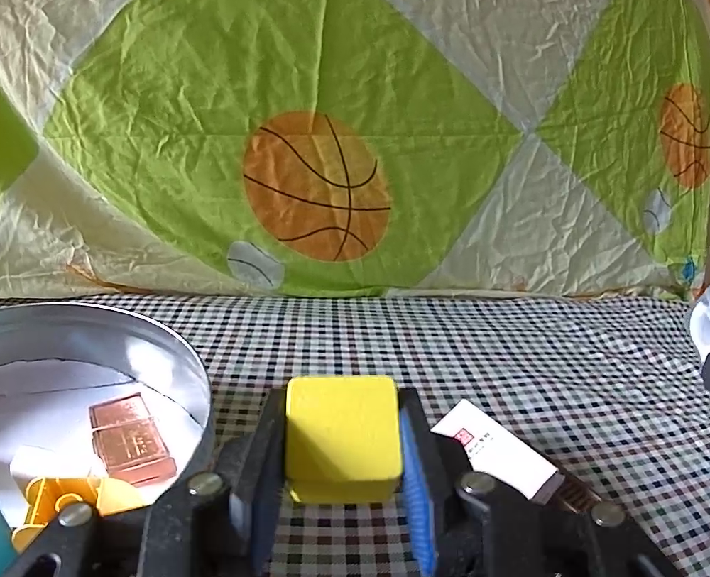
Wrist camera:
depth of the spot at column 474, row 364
37.4 cm
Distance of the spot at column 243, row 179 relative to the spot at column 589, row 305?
44.6 cm
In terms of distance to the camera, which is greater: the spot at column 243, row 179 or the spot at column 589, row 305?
The spot at column 589, row 305
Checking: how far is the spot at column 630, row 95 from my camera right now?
45.1 cm
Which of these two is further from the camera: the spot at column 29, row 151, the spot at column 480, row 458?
The spot at column 29, row 151
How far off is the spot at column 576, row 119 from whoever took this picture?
45.2 cm
